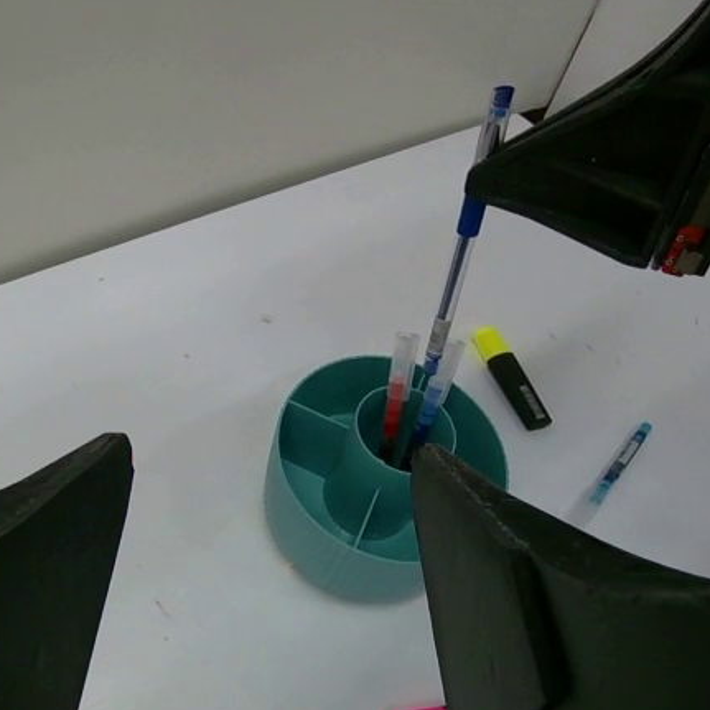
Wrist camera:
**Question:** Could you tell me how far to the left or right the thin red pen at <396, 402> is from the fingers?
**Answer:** 2.7 inches to the right

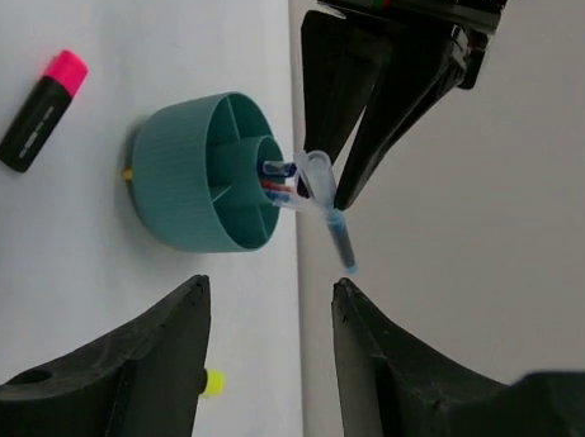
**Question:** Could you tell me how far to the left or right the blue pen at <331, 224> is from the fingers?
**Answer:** 1.0 inches to the right

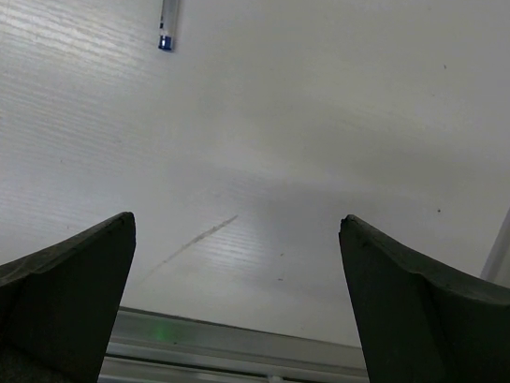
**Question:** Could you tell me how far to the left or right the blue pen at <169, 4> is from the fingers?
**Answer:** 1.8 inches to the left

